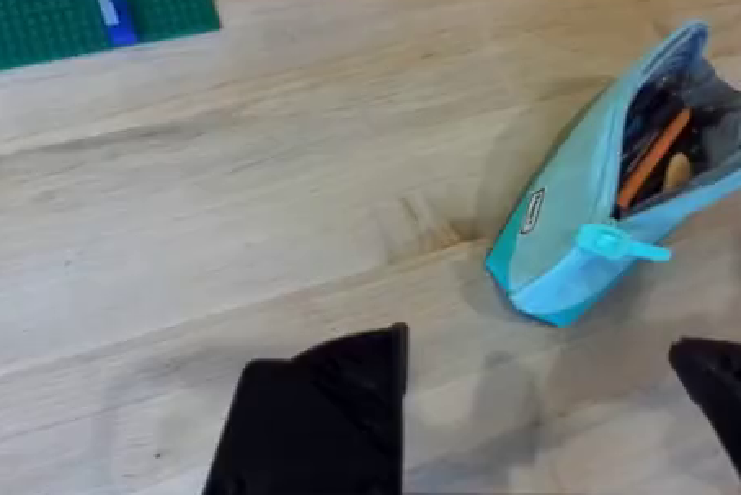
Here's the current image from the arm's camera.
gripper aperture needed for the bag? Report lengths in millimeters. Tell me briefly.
About 92 mm, judging by the image.

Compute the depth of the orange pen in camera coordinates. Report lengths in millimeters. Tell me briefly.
423 mm from the camera.

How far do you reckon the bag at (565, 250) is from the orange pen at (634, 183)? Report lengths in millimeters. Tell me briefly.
I get 103 mm.

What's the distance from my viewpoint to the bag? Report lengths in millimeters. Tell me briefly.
Approximately 362 mm.

